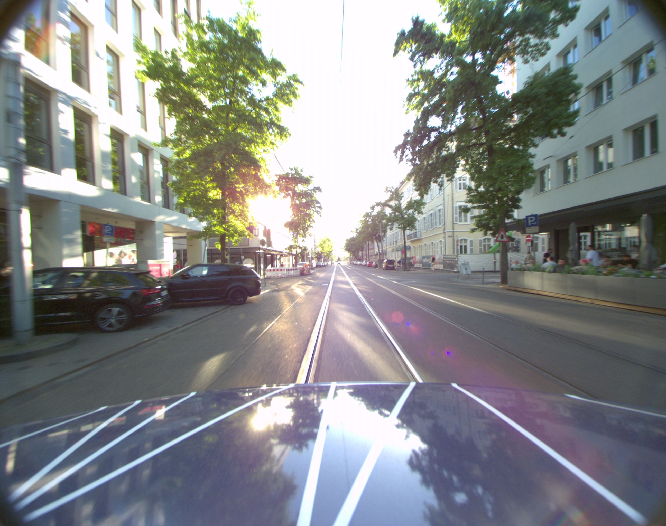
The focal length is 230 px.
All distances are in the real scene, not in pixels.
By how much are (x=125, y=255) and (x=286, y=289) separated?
984 centimetres

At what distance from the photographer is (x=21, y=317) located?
4.61 metres

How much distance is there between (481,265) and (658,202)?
52.2 ft

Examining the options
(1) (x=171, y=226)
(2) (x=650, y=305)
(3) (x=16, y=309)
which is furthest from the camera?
(1) (x=171, y=226)

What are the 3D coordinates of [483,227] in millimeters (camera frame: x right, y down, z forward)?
(8295, -2114, 13041)

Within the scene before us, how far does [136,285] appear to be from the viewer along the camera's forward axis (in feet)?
20.8

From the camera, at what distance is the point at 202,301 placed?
9003 mm

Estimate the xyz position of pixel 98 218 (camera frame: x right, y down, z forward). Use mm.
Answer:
(-10118, -2022, 10030)

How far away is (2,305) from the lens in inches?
204

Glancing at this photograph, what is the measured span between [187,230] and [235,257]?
23.0m

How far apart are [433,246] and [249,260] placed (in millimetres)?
25338

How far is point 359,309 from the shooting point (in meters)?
8.08

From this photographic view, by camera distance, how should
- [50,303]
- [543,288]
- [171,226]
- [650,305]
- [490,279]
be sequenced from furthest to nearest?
[490,279], [171,226], [543,288], [650,305], [50,303]

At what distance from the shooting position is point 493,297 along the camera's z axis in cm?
992

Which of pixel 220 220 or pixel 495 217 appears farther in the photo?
pixel 495 217

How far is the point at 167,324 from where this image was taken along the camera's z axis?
288 inches

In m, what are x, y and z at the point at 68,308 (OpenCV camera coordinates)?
(-6.37, 1.03, 5.60)

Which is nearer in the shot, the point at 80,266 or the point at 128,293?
the point at 128,293

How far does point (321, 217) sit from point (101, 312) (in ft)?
81.0

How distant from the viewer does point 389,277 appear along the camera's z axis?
22.3m

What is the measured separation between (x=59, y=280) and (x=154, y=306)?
2809 millimetres

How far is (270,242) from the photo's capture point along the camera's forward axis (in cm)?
3229

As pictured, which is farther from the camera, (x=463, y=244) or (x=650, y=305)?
(x=463, y=244)
